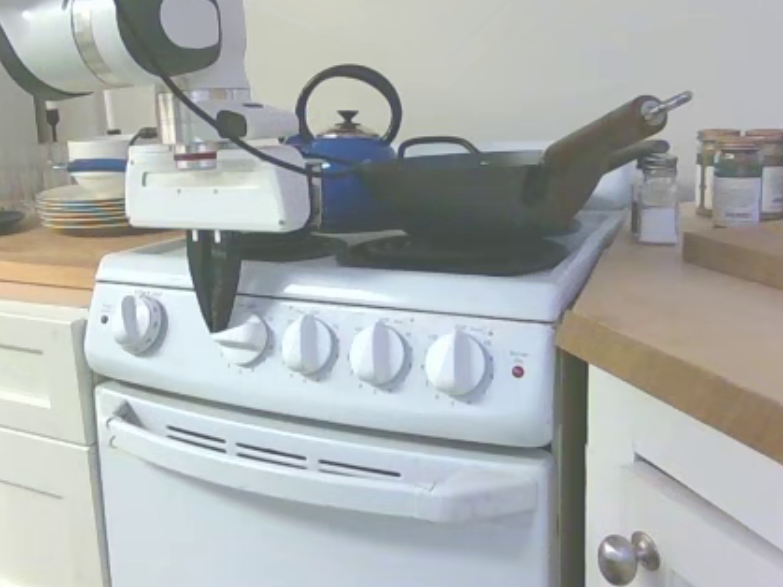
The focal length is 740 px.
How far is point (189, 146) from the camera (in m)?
0.653
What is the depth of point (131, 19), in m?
0.543
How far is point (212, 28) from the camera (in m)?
0.600
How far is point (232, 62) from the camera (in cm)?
65.2
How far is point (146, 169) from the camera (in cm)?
70.5
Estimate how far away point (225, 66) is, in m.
0.645
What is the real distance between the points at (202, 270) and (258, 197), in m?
0.104
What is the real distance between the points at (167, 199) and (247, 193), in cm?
9.8
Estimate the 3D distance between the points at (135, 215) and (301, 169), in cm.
18.6
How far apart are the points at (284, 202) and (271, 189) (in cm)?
1.6
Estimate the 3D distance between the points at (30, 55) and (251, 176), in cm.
20.1
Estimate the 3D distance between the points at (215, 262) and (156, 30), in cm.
22.3
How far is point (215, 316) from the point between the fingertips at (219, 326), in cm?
1.7
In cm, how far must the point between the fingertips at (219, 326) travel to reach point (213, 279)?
4.9
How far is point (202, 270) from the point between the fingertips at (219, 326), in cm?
5.6
